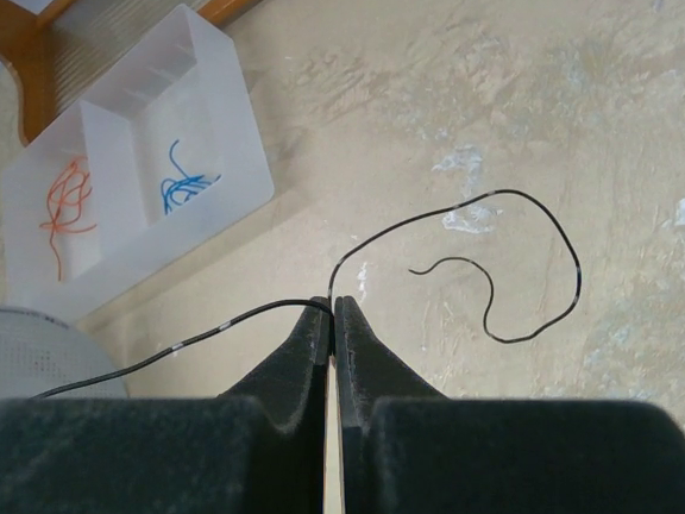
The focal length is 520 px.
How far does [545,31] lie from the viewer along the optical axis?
0.312 m

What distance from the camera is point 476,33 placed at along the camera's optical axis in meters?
0.336

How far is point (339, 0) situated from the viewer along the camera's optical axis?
0.400 metres

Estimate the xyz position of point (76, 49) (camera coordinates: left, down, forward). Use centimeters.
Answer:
(31.2, -24.3, 59.6)

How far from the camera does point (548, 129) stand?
30.2cm

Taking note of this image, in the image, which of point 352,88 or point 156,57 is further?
point 156,57

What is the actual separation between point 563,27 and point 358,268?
0.194m

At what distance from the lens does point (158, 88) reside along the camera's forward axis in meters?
0.490

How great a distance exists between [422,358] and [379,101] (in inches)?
7.11

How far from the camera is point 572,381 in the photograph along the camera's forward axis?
275 mm

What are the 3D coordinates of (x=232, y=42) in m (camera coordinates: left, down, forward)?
(0.097, -0.188, 0.450)

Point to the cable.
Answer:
(164,353)

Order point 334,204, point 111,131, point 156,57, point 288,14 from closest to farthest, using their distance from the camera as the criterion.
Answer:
1. point 334,204
2. point 288,14
3. point 156,57
4. point 111,131

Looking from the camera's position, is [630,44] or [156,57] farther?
[156,57]

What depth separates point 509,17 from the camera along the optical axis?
32.5 centimetres

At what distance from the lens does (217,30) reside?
43.8cm

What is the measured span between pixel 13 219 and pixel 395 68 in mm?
416

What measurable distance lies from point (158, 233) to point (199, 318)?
7.8 centimetres
